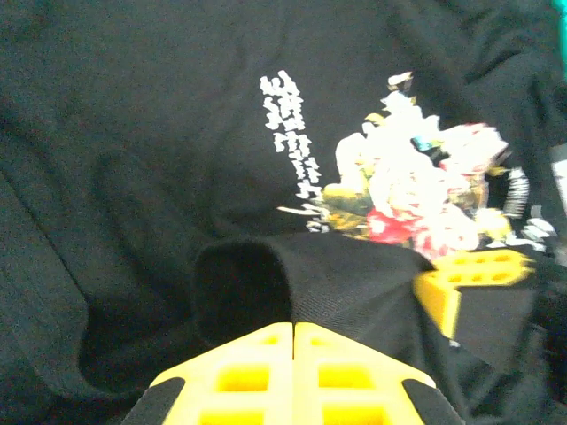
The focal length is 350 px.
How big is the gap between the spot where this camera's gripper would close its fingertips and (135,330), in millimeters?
116

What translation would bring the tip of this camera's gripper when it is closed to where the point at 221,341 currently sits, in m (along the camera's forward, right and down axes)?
(0.087, -0.036, 0.032)

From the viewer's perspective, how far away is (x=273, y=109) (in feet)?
0.73

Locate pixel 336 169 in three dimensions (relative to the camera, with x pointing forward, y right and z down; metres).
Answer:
(0.242, 0.034, -0.030)

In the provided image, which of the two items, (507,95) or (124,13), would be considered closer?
(124,13)

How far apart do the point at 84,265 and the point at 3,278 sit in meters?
0.03

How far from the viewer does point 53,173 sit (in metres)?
0.17

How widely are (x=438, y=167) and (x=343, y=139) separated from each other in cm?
9.8

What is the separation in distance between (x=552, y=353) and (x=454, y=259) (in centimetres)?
7.1

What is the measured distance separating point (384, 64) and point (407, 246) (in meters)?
0.14

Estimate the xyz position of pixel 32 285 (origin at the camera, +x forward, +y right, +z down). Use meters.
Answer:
(0.158, -0.118, 0.033)

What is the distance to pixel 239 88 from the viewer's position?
0.21 metres

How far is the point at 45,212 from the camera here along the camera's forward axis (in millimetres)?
163

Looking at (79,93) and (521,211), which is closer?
(79,93)

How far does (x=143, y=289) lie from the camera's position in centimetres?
17.8

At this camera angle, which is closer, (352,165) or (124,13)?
(124,13)

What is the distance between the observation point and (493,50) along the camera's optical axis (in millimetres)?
344

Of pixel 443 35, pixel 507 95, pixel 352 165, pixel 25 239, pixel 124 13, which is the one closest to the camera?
pixel 25 239

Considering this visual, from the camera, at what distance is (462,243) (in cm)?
29.5

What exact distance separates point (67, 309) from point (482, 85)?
373mm

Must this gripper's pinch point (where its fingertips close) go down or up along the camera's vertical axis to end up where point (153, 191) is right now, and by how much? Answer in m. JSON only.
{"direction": "up", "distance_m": 0.046}

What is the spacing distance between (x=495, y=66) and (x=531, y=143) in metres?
0.09

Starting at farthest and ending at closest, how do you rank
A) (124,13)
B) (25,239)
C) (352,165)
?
(352,165), (124,13), (25,239)

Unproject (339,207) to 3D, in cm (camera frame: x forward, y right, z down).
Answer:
(23.9, 3.6, -0.4)

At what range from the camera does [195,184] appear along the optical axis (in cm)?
19.6

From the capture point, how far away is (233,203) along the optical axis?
0.675 ft

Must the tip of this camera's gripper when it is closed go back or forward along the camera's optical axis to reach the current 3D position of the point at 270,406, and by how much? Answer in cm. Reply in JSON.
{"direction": "back", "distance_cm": 3.7}
